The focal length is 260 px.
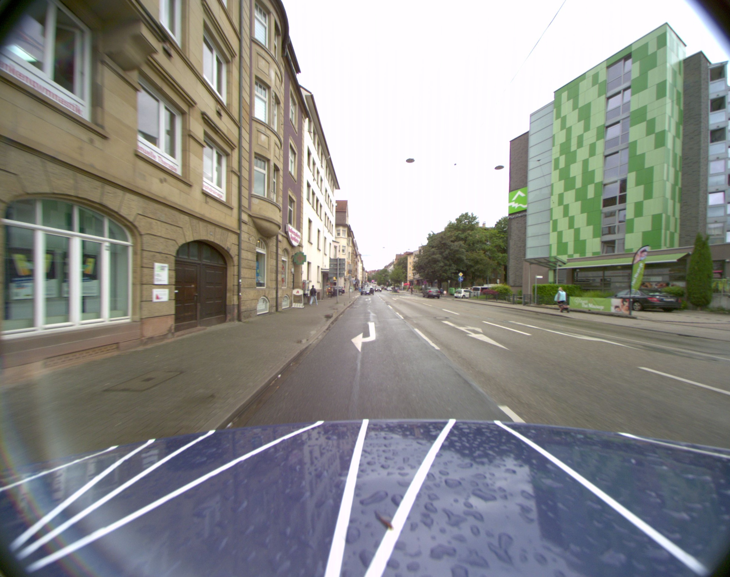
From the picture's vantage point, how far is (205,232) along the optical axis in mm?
7923

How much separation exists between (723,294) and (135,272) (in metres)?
29.1

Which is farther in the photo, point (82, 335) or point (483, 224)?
point (483, 224)

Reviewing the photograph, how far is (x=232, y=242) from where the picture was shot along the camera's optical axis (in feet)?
31.0

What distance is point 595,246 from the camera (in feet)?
79.3

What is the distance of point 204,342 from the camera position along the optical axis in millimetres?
7020

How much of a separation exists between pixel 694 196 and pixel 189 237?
1403 inches

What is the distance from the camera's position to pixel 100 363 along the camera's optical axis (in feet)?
16.2

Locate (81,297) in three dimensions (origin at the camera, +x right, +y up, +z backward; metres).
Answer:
(-5.62, -0.11, -5.05)

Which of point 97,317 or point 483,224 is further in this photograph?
point 483,224

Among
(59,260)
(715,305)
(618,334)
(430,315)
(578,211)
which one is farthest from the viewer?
(578,211)

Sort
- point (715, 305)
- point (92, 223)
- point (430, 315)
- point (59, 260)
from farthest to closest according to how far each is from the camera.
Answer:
point (715, 305)
point (430, 315)
point (92, 223)
point (59, 260)

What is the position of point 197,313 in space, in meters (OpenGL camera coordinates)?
(-5.31, -0.70, -8.04)

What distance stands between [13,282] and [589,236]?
34.3 meters

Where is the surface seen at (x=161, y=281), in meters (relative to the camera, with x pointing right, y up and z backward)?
(-5.02, 0.25, -6.28)

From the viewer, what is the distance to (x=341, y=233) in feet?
166

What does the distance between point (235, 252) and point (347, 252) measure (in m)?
42.5

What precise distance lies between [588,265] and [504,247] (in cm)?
4977

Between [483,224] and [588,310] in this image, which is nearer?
[588,310]

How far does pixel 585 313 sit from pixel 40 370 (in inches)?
904

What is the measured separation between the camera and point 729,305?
14790mm

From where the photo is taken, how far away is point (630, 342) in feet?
25.1

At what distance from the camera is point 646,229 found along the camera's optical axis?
21127mm
